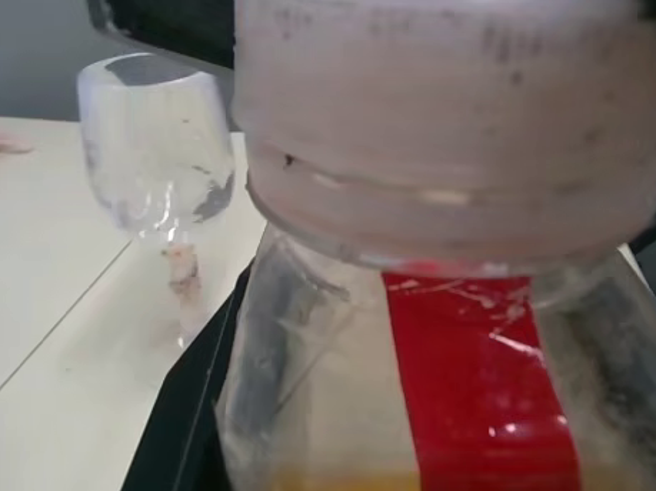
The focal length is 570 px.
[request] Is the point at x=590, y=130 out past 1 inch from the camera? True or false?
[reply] True.
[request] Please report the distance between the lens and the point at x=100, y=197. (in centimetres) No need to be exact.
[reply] 26
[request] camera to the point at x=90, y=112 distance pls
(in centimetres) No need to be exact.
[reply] 25
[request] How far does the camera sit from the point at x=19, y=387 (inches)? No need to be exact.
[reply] 13
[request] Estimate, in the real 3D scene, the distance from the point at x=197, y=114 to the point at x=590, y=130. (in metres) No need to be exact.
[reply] 0.23
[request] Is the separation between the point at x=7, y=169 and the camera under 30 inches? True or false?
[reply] True.
